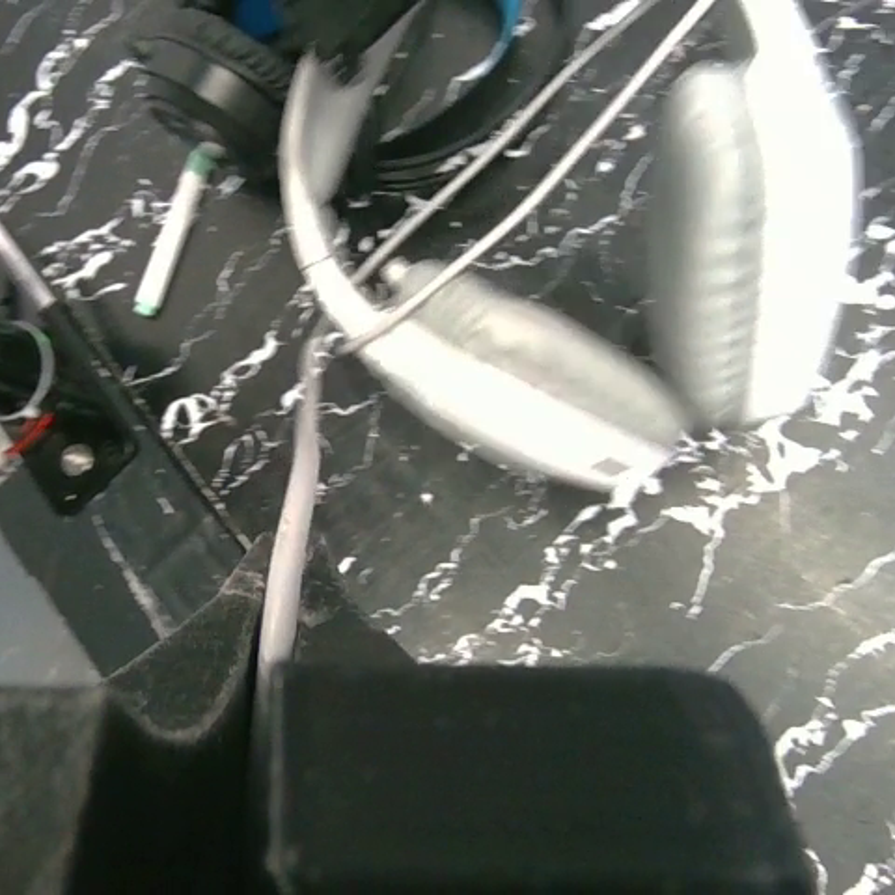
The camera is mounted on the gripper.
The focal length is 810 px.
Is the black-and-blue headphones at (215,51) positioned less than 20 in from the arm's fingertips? yes
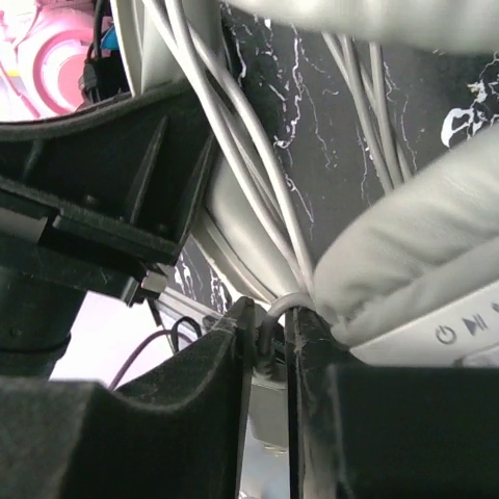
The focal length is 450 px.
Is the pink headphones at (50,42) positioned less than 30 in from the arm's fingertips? yes
